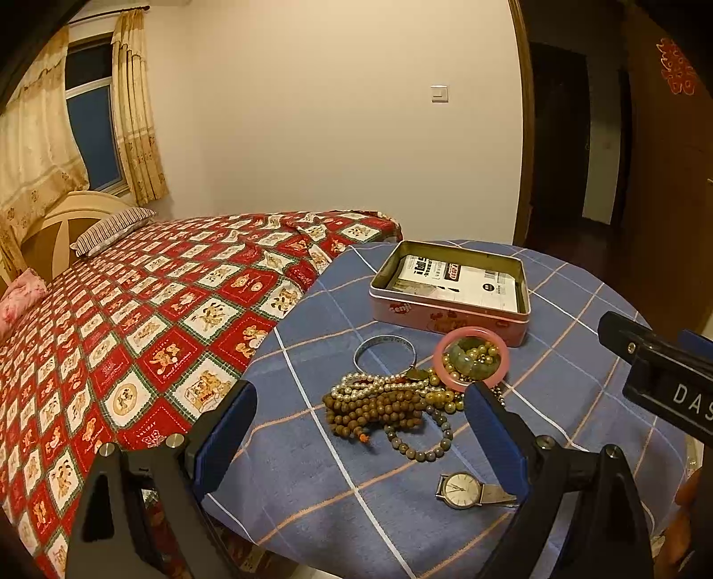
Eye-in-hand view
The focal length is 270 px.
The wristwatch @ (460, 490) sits 16.3 centimeters from the camera.
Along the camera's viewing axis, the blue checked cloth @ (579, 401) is 20.6 centimeters out.
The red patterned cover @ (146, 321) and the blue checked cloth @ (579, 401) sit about 63.7 centimeters from each other.
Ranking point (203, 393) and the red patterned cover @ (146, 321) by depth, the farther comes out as the red patterned cover @ (146, 321).
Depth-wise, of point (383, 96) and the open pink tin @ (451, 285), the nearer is the open pink tin @ (451, 285).
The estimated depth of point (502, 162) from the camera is 114.2 centimeters.
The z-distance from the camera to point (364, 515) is 15.7 centimeters.
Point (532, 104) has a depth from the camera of 87.7 centimeters.
